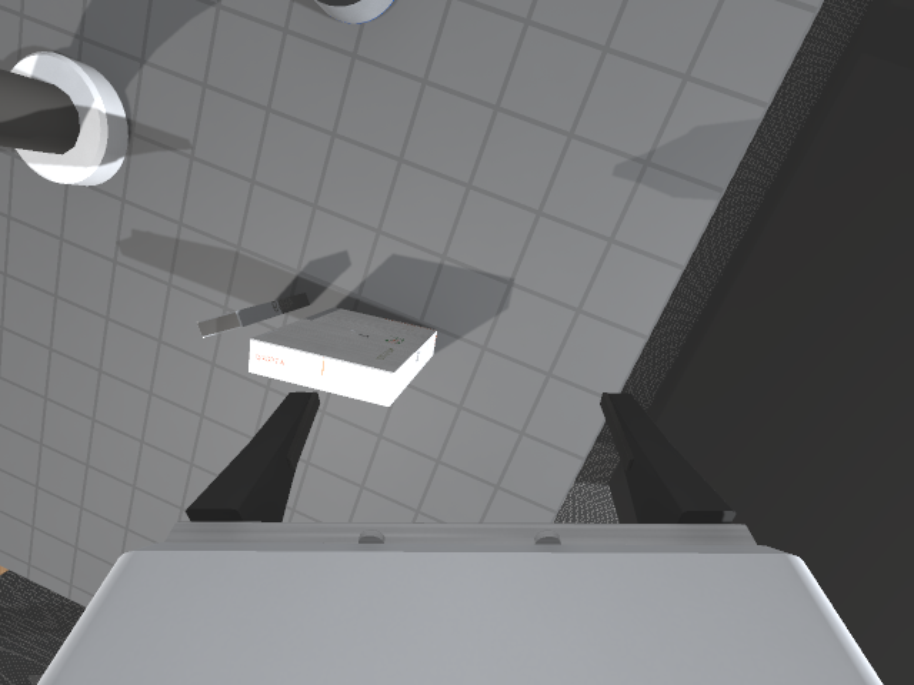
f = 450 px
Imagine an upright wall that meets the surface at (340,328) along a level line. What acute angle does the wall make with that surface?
0°
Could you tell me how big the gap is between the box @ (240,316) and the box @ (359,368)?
2 cm
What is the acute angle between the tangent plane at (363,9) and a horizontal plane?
90°
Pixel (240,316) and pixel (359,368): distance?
9 cm
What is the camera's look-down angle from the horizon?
73°
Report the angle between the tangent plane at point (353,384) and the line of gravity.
90°
